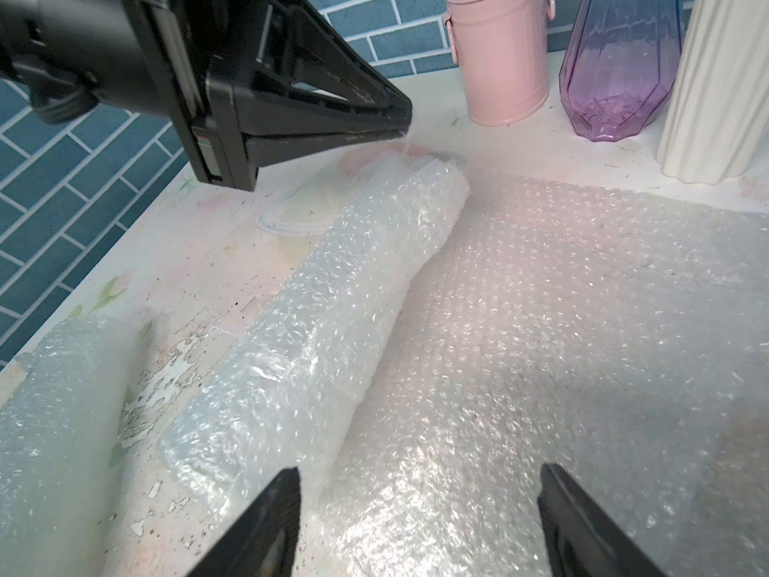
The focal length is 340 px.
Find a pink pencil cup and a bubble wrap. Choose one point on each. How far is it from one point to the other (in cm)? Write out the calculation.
Pink pencil cup: pixel (494, 24), depth ≈ 30.3 cm
Bubble wrap: pixel (267, 419), depth ≈ 17.6 cm
Offset in the image plane ≈ 32.2 cm
Depth offset = 30.3 - 17.6 = 12.7 cm
Distance = √(offset in the image plane² + depth offset²) = √(32.2² + 12.7²) = 34.6 cm
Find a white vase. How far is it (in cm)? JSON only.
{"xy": [758, 16], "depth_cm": 17.6}
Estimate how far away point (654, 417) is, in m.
0.190
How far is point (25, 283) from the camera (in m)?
0.524
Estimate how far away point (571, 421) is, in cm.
20.2
